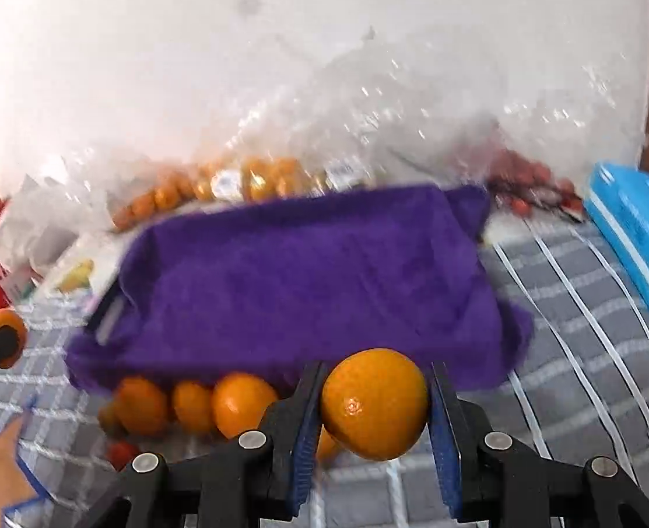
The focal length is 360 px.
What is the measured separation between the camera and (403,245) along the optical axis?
12.51 inches

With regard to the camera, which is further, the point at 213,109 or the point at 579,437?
the point at 213,109

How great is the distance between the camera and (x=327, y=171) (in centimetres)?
40.8

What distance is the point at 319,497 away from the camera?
0.164 metres

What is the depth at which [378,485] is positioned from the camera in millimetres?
163

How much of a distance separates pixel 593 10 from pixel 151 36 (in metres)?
0.656

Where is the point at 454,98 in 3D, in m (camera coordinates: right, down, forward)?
(0.163, -0.220, 0.413)

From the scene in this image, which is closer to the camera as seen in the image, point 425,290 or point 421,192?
point 425,290

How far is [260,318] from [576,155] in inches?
16.14

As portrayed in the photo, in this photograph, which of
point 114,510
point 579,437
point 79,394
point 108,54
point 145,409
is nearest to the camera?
point 114,510

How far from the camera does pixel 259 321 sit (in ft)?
0.915

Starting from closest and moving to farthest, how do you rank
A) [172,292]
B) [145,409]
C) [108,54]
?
[145,409], [172,292], [108,54]

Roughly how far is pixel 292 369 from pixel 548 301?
19.7 cm

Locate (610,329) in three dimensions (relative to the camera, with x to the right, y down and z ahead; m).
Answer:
(0.201, 0.045, 0.193)

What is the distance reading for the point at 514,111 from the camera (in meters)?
0.397

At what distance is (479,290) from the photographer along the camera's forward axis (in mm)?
219

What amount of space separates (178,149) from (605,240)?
0.605 m

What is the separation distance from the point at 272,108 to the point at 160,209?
0.223 meters

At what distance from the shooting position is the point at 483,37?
1.242 feet

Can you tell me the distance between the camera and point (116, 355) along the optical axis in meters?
0.275

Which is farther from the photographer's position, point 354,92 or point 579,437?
point 354,92

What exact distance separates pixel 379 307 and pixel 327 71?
0.321m

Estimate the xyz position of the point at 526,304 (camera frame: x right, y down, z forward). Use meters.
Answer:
(0.149, 0.030, 0.236)
